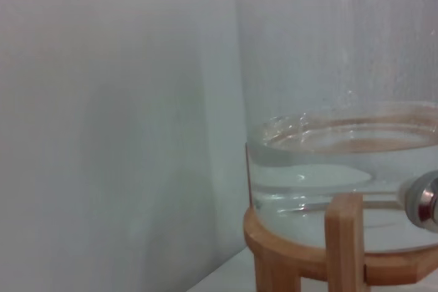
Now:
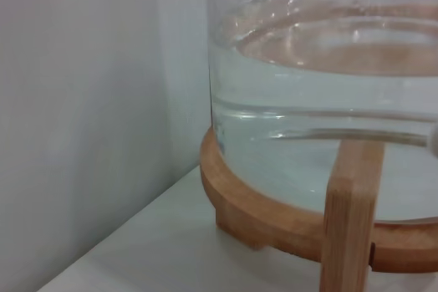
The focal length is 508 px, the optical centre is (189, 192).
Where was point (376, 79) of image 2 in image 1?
[353, 156]
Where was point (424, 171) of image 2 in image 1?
[395, 217]
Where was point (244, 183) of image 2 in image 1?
[275, 235]
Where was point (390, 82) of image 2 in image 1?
[362, 157]
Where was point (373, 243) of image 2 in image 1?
[365, 264]
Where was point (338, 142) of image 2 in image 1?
[335, 198]
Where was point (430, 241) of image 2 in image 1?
[404, 262]
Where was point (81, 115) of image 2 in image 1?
[152, 205]
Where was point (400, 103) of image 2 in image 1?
[371, 170]
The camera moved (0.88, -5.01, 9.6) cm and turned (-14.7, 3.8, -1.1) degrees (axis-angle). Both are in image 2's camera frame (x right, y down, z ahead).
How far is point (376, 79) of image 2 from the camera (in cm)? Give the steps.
Same point in image 1: (353, 156)
Lens distortion: small
Corrected for the turn = (353, 156) rotated by (14.7, -3.8, 1.1) degrees = (326, 25)
Parallax in y = 25 - 79 = -54 px
Pixels from centre = 25 - 192 = -167 px
Depth = (focal length * move down - pixels from centre * move ahead) / parallax = (508 * (-5.01) - (-167) * 9.6) / (-54) = (-2545.08 - (-1603.2)) / (-54) = -941.88 / (-54) = 17.4 cm
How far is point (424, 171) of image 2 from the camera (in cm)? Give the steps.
Same point in image 1: (395, 217)
Lens distortion: small
Corrected for the turn = (395, 217) rotated by (14.7, -3.8, 1.1) degrees = (361, 90)
Parallax in y = 90 - 171 = -81 px
Pixels from centre = 90 - 192 = -102 px
Depth = (focal length * move down - pixels from centre * move ahead) / parallax = (508 * (-5.01) - (-102) * 9.6) / (-81) = (-2545.08 - (-979.2)) / (-81) = -1565.88 / (-81) = 19.3 cm
